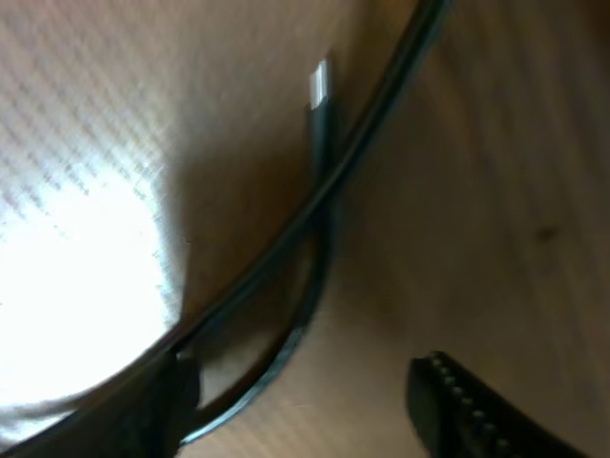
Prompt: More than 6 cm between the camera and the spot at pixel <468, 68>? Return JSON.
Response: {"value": true}

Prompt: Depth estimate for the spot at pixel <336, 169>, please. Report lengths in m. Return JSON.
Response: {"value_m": 0.092}

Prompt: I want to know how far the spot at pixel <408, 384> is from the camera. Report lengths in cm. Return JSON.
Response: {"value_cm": 10.8}

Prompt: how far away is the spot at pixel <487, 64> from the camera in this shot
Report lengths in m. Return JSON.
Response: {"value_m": 0.089}

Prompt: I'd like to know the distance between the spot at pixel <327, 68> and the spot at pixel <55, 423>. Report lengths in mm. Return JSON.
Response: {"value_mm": 107}

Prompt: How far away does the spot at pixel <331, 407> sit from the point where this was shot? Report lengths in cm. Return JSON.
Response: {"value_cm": 11.2}

